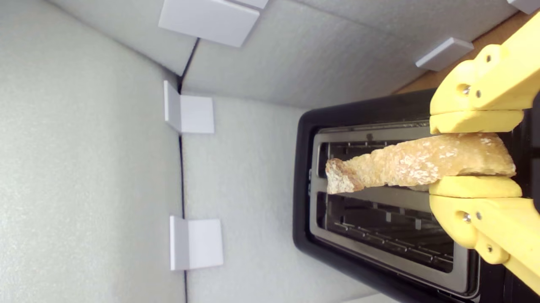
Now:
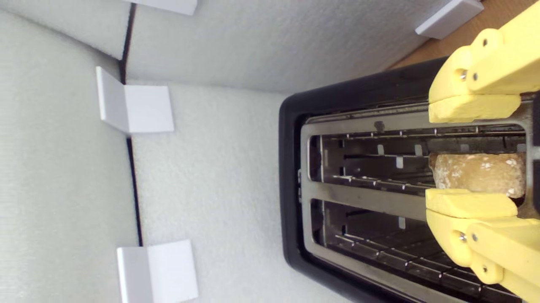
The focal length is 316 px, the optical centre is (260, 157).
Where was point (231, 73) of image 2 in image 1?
[262, 89]
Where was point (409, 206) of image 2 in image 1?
[385, 197]
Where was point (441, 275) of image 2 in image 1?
[407, 249]
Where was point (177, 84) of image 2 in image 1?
[219, 96]
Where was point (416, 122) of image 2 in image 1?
[396, 135]
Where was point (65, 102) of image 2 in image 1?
[142, 106]
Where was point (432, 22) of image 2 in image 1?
[429, 57]
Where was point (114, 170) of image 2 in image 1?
[170, 159]
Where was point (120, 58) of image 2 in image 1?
[180, 74]
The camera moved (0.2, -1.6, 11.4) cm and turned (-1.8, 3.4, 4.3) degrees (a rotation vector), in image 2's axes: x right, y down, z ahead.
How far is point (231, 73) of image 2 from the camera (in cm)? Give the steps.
Same point in image 1: (262, 89)
Lens distortion: small
Without the rotation = (262, 89) rotated by (1.8, -3.4, -4.3) degrees = (238, 79)
Shift in x = 238 - 231 = 7 px, too small to triangulate
Depth by eye ~ 50.6 cm
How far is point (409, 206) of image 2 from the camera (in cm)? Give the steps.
Same point in image 1: (385, 197)
Lens distortion: small
Without the rotation = (385, 197) rotated by (1.8, -3.4, -4.3) degrees = (366, 178)
Shift in x = 366 - 409 = -43 px
Pixels from centre = 366 - 260 = 106 px
Depth = (focal length * move right - pixels from centre * move ahead) / shift = (316 * 0.2 - 106 * 11.4) / (-43) = (63.2 - 1208.4) / (-43) = -1145.2 / (-43) = 26.6 cm
